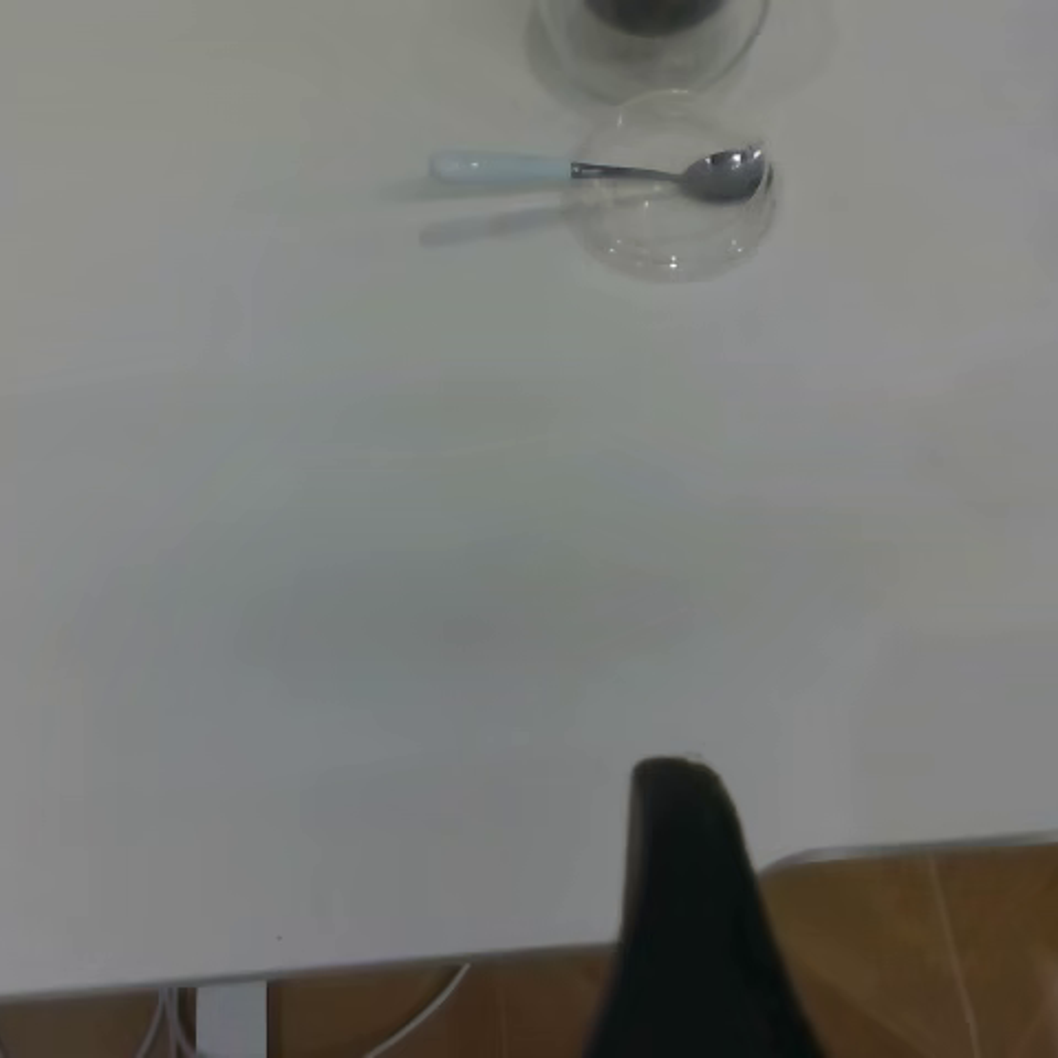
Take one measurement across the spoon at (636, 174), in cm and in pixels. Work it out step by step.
Real size ≈ 13.8 cm
Edges: (437, 178), (763, 173)
Apparent size = √((763 - 437)² + (178 - 173)²) = 326 px
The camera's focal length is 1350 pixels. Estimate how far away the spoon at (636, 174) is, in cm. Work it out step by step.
Distance = focal length · real size / apparent size = 1350 · 13.8 / 326 = 57.1 cm
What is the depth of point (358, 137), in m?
0.59
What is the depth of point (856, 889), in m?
1.24
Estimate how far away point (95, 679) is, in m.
0.49
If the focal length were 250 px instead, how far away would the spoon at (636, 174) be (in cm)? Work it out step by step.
Distance = focal length · real size / apparent size = 250 · 13.8 / 326 = 10.6 cm
